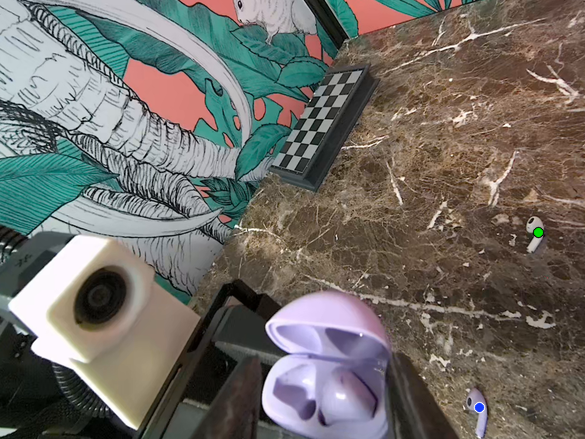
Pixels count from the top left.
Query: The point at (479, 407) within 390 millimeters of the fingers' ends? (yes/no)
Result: Yes.
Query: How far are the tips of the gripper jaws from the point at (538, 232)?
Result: The gap is 298 millimeters.
